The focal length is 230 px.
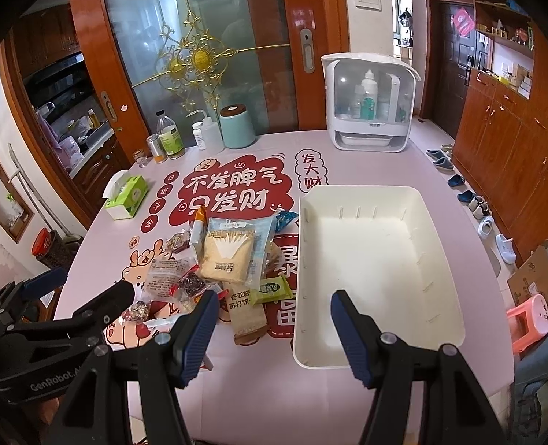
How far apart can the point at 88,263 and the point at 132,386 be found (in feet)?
1.313

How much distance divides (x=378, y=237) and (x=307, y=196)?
16.8cm

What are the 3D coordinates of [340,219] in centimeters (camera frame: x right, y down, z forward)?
(13.9, -0.8, 45.6)

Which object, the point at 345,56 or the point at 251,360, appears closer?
the point at 251,360

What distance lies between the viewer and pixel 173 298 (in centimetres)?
35.5

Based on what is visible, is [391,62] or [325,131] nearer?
[391,62]

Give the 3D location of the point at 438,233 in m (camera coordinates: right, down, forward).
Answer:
(0.370, 0.018, 0.404)

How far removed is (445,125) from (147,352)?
3.445 metres

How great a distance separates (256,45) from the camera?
0.568 meters

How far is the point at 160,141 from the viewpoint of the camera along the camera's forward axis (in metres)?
0.725

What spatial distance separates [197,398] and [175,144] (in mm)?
776

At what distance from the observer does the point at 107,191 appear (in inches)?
20.51

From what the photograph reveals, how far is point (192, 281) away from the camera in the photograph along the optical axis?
0.363 metres

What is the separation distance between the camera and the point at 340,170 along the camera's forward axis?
583 mm

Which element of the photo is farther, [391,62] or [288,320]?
[391,62]

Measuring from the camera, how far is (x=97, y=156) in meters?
1.260

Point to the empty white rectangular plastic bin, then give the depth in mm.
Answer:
[376, 269], 376 mm

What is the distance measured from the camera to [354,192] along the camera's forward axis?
41.2 centimetres
